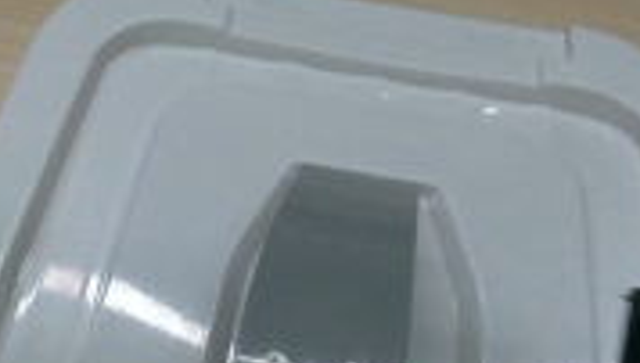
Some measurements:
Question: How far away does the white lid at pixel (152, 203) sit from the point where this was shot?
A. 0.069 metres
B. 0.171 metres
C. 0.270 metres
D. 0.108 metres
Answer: B.

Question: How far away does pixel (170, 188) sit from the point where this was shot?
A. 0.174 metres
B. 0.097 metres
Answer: A.

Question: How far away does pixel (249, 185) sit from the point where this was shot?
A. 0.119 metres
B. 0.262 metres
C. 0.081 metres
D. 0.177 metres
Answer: D.

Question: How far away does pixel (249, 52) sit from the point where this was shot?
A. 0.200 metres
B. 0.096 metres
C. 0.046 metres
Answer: A.

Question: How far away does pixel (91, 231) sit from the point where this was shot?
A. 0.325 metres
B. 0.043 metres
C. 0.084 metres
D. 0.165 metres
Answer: D.

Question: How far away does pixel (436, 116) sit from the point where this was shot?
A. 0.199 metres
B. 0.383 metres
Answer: A.

